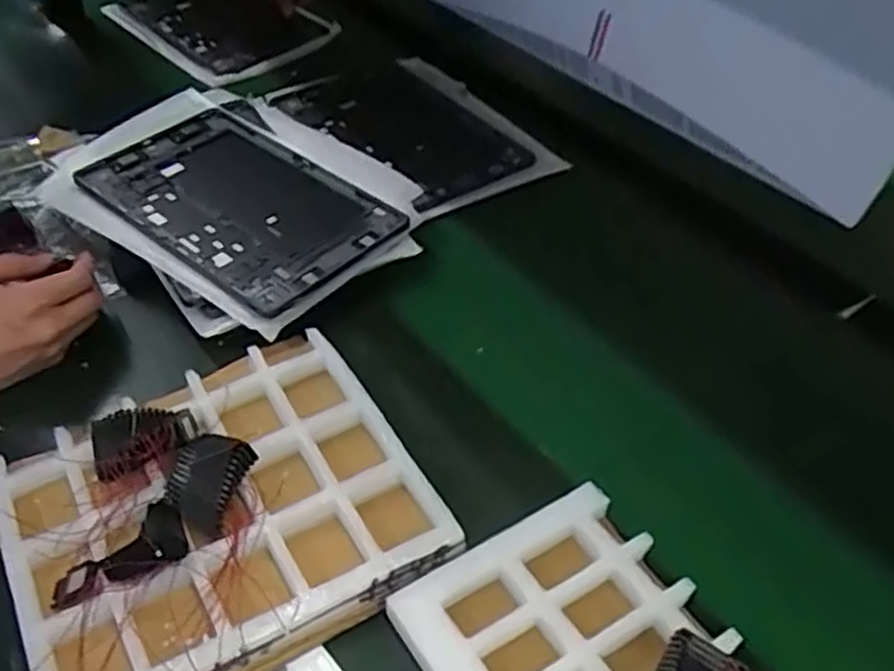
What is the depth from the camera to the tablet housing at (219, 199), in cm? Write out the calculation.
Edge pixels: (74, 174), (407, 225)
Real span across the line of sight ≈ 29.6 cm
Span in the image = √((407 − 74)² + (225 − 174)²) = 337 px
Focal length ≈ 790 px
Distance = focal length × real span / span in the image = 790 × 29.6 / 337 = 69.4 cm
